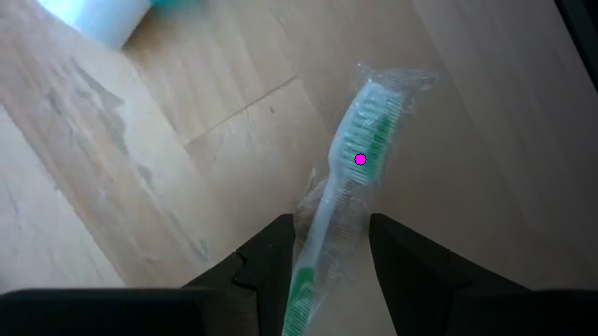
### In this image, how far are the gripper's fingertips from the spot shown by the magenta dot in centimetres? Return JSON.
{"result_cm": 2.6}

